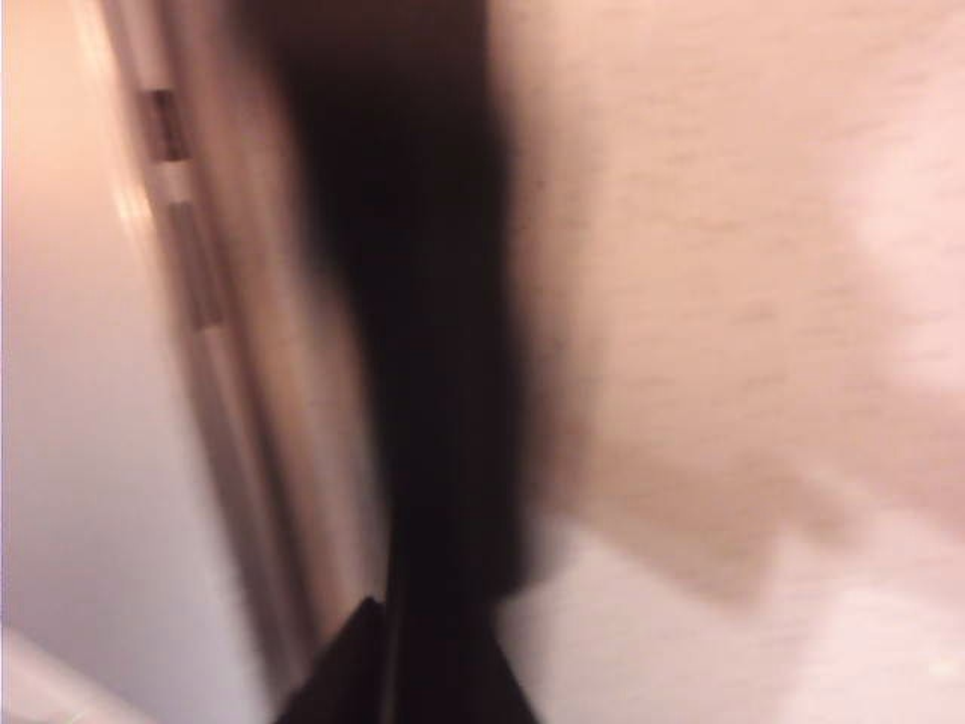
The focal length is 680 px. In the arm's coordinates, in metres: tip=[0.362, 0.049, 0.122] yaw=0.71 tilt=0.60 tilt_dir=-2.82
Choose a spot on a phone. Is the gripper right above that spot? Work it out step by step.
Phone: pixel (430, 332)
Going straight down, the gripper lands at: (523, 537)
Error right in the image ≈ -0.018 m
Error up in the image ≈ 0.034 m
Image right, in the arm's axes = (cos(yaw), sin(yaw)) = (cos(0.71), sin(0.71)) = (0.758, 0.652)
Image up, in the arm's axes = (-sin(yaw), cos(yaw)) = (-0.652, 0.758)
Move = error right × image right + error up × image up = -0.018 × (0.758, 0.652) + 0.034 × (-0.652, 0.758) = (-0.036, 0.014) m
New position = tip + move = (0.362, 0.049) + (-0.036, 0.014) = (0.326, 0.063) m
Distance to move = √((-0.036)² + 0.014²) = 0.039 m
Lined up (within 0.02 m)? 0.039 ≥ 0.02, so no
